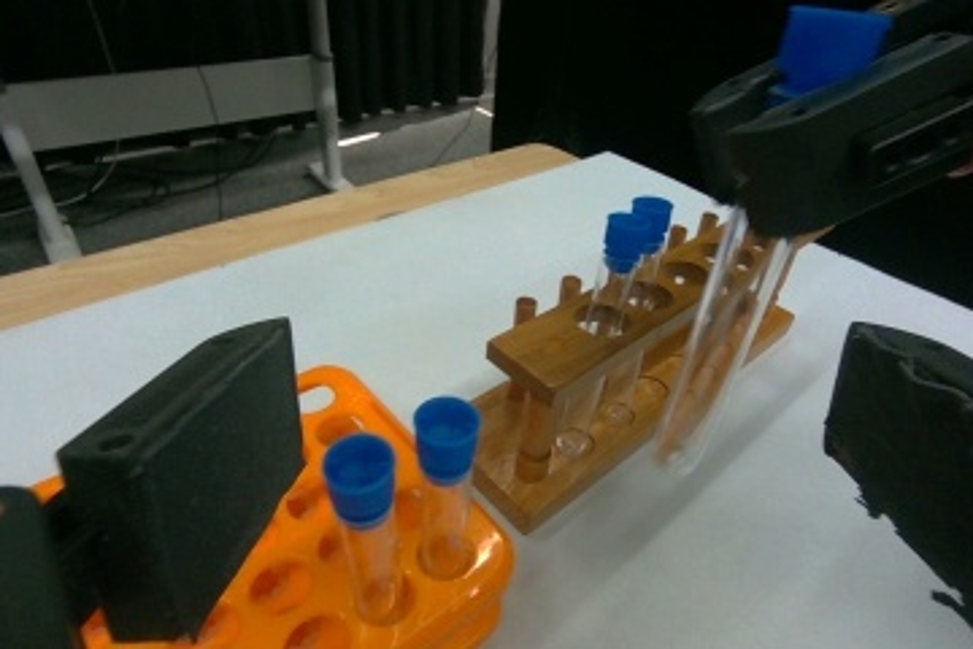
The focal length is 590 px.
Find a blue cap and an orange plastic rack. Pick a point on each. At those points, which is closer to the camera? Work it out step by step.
Blue cap: at (358, 458), depth ~ 13.4 cm
Orange plastic rack: at (282, 609), depth ~ 17.1 cm
Comparison: 13.4 < 17.1
Answer: blue cap
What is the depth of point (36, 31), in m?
1.470
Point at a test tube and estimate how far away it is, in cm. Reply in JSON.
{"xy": [447, 417], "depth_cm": 14.6}
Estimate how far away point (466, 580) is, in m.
0.183
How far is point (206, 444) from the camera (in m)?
0.070
